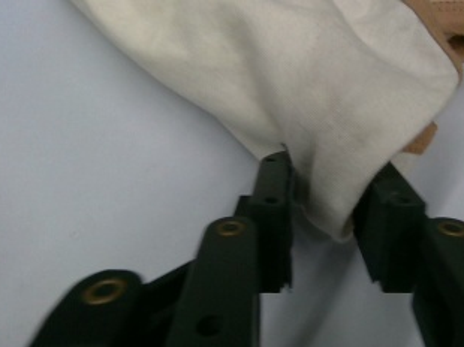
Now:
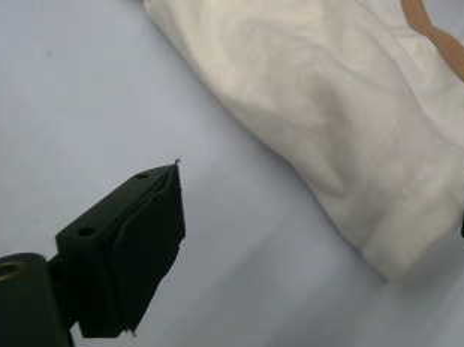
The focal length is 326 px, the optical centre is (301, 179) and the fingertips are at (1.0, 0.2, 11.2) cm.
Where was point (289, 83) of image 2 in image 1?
[196, 20]
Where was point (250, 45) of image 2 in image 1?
out of view
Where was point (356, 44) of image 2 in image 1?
out of view
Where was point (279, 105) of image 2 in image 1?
[191, 50]
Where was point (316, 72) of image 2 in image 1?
[222, 1]
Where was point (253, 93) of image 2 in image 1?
[163, 42]
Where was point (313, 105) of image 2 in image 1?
[227, 41]
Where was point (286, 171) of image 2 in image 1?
[213, 125]
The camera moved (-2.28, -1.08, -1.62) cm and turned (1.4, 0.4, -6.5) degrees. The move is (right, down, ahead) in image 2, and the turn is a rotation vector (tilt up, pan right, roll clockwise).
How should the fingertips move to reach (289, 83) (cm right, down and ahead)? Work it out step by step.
Same point in image 1: (196, 20)
Lens distortion: small
With the camera's turn undone = (196, 20) rotated by (-1.4, -0.4, 6.5) degrees = (213, 19)
Shift in x = 213 − 289 = -76 px
Pixels from centre = 213 − 301 = -88 px
Depth = (focal length × move right − pixels from centre × move ahead) ÷ shift = (326 × (-2.28) − (-88) × (-1.62)) ÷ (-76) = (-743.28 − 142.56) ÷ (-76) = -885.84 ÷ (-76) = 11.7 cm
Right of the camera = (x − centre x) × depth ÷ focal length = (289 − 301) × 11.7 ÷ 326 = -0.4 cm
Down from the camera = (y − centre y) × depth ÷ focal length = (83 − 179) × 11.7 ÷ 326 = -3.4 cm
From the fingertips = (right, down, depth) − fingertips = (-0.4, -3.4, 11.7) − (1.0, 0.2, 11.2) = (-1.4, -3.6, 0.5) cm
Between the fingers? no
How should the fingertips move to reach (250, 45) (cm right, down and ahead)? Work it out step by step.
Same point in image 1: out of view, so can't triangulate
Estimated depth ≈ 12.0 cm
Right of the camera = (x − centre x) × depth ÷ focal length = (250 − 301) × 12.0 ÷ 326 = -1.9 cm
Down from the camera = (y − centre y) × depth ÷ focal length = (45 − 179) × 12.0 ÷ 326 = -4.9 cm
From the fingertips = (right, down, depth) − fingertips = (-1.9, -4.9, 12.0) − (1.0, 0.2, 11.2) = (-2.9, -5.1, 0.8) cm
Between the fingers? no
